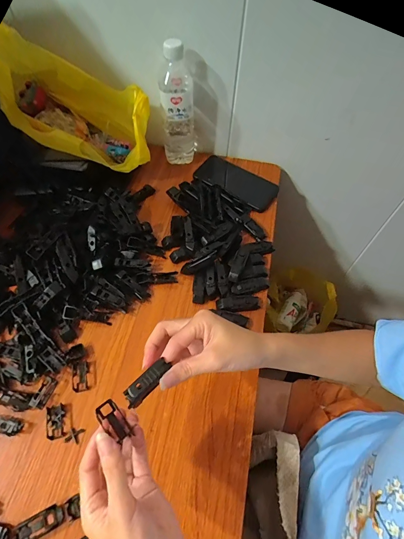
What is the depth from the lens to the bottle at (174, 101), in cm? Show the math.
Opposite edges: (174, 37), (178, 164)
Real size across the line of sight ≈ 23.7 cm
Size in the image = sqrt((178 - 174)^2 + (164 - 37)^2) = 127 px
Focal length ≈ 300 px
Distance from the camera = focal length * real size / size in the image = 300 * 23.7 / 127 = 56.0 cm
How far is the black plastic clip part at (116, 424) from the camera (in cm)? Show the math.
Opposite edges: (101, 404), (125, 438)
Real size across the line of sight ≈ 3.9 cm
Size in the image = sqrt((125 - 101)^2 + (438 - 404)^2) = 42 px
Distance from the camera = focal length * real size / size in the image = 300 * 3.9 / 42 = 27.9 cm
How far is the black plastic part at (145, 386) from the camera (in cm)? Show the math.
Opposite edges: (170, 363), (128, 407)
Real size across the line of sight ≈ 5.5 cm
Size in the image = sqrt((170 - 128)^2 + (407 - 363)^2) = 61 px
Distance from the camera = focal length * real size / size in the image = 300 * 5.5 / 61 = 27.0 cm
